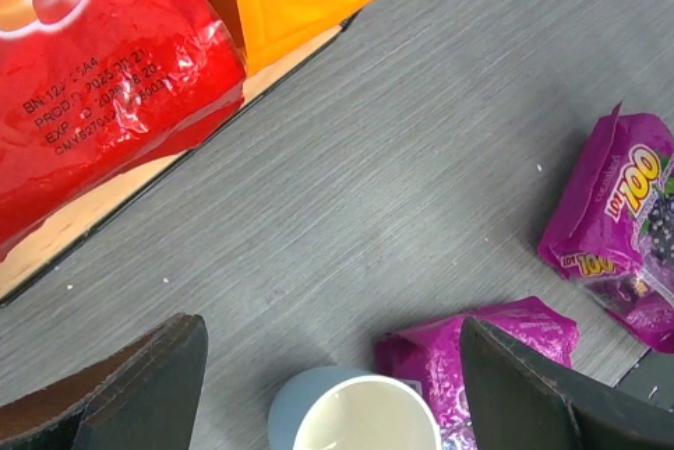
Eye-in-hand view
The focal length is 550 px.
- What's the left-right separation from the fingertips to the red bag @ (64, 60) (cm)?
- left: 6.3 cm
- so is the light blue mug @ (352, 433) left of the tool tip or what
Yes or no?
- no
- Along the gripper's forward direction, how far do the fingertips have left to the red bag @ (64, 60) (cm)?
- 3.9 cm
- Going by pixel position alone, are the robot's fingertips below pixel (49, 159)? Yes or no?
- yes
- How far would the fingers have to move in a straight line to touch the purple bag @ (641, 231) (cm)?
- 34.4 cm
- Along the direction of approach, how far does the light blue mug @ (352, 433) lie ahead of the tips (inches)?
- 2.5 in
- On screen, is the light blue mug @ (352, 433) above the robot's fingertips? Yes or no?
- no
